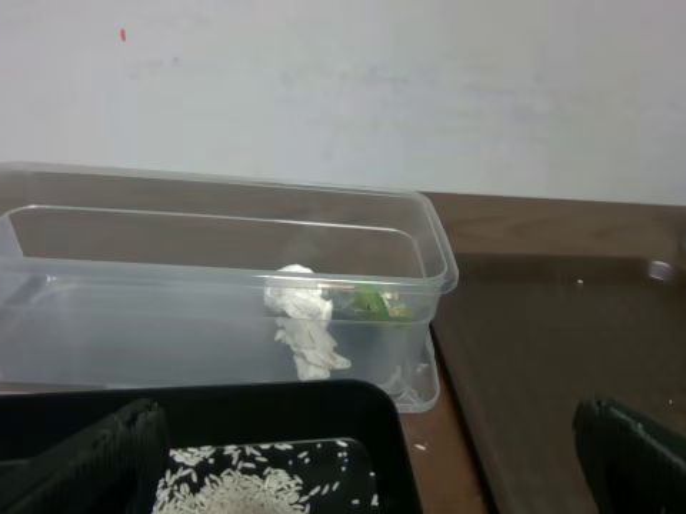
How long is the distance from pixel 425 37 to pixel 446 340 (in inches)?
13.96

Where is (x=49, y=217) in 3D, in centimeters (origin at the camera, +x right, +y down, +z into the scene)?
(-22.0, -3.0, 36.0)

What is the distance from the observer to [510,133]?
1.906 feet

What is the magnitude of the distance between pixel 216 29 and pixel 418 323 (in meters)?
0.415

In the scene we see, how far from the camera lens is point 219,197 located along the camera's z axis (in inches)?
14.14

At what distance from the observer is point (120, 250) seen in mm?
379

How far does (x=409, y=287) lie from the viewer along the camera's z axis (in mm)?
252

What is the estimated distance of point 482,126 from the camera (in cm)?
57.5

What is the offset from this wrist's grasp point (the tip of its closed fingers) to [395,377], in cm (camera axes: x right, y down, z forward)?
(3.0, 4.6, 21.0)

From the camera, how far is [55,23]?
0.503 meters

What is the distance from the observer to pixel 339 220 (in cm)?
36.7

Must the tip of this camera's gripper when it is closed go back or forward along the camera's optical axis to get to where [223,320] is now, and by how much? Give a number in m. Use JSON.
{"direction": "forward", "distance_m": 0.172}

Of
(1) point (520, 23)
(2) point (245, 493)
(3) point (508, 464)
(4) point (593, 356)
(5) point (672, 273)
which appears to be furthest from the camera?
(1) point (520, 23)

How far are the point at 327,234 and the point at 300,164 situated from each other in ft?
0.792

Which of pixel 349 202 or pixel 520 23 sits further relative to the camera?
pixel 520 23

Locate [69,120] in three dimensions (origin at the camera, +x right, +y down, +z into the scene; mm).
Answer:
(-316, -158, 552)

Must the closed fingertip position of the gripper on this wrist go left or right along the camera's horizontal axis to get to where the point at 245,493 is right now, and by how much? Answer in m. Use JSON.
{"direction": "left", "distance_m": 0.056}

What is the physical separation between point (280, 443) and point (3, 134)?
0.522 meters

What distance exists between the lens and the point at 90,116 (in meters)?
0.551

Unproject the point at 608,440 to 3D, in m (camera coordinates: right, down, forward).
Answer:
(0.045, 0.031, 0.076)

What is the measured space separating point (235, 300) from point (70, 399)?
0.315 ft

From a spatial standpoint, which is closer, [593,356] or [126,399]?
[126,399]

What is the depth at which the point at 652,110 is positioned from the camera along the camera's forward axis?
1.883ft

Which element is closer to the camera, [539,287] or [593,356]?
[593,356]

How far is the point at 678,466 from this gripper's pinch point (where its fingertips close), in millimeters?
54

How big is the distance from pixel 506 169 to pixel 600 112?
0.136 meters

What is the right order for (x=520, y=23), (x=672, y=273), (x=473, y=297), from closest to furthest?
(x=473, y=297)
(x=672, y=273)
(x=520, y=23)
